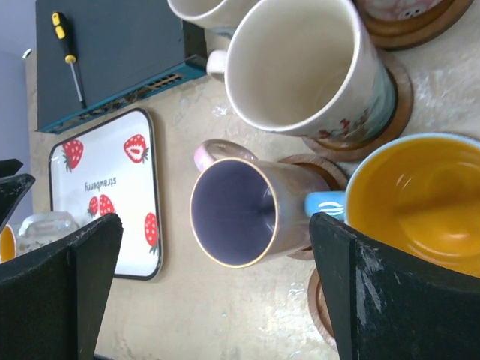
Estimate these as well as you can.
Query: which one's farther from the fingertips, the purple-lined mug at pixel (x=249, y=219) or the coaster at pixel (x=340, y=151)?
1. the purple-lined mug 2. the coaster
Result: 2
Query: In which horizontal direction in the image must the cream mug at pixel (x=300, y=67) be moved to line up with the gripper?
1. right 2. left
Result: 2
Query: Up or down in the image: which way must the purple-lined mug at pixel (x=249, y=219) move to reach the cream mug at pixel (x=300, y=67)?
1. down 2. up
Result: 2
